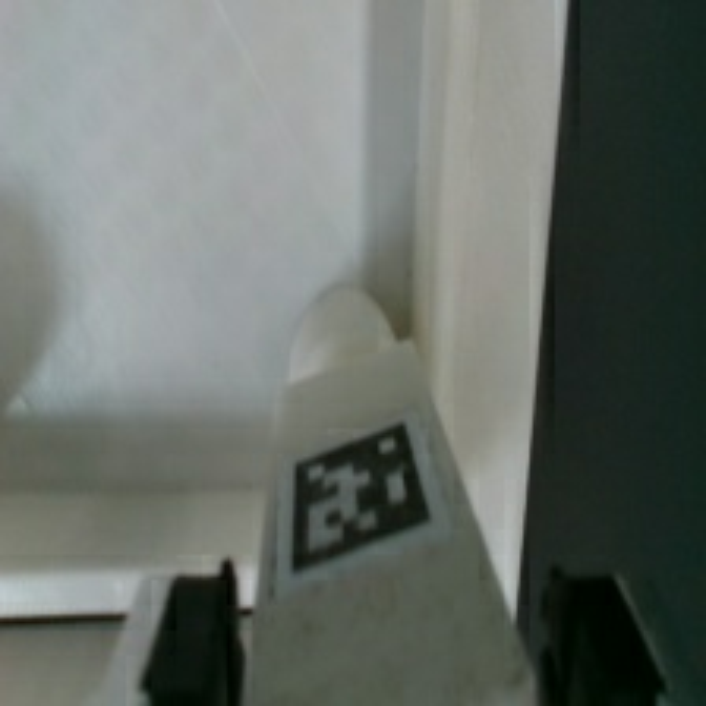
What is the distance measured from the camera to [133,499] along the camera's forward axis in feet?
0.451

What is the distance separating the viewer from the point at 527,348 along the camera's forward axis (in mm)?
121

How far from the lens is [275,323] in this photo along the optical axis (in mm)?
138

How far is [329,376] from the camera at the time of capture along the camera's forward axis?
0.102 m

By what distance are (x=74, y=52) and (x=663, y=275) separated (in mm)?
169

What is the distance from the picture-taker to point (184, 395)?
0.138 meters

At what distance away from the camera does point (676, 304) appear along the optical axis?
156 millimetres

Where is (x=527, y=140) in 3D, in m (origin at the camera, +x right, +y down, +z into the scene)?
(0.038, -0.026, 0.113)

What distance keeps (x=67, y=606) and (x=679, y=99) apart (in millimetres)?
180

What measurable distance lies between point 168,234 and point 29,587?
0.057 meters

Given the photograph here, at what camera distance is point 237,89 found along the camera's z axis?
0.420 ft

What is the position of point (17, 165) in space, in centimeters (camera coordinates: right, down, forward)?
(-8.5, -2.6, 12.4)

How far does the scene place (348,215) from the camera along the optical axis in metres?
0.136

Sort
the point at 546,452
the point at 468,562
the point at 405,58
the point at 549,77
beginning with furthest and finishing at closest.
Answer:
the point at 546,452
the point at 405,58
the point at 549,77
the point at 468,562

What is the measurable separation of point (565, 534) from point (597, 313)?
4.2 centimetres

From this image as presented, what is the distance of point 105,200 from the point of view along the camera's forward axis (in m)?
0.128

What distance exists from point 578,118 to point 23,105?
0.481 ft

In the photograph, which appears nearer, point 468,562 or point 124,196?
point 468,562

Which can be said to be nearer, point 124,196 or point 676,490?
point 124,196

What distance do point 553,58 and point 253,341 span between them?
8.5cm

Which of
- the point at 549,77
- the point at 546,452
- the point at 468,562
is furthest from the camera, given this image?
the point at 546,452

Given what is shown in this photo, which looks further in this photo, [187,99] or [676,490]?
[676,490]

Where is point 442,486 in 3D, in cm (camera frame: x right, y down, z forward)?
(1.3, 1.2, 7.4)
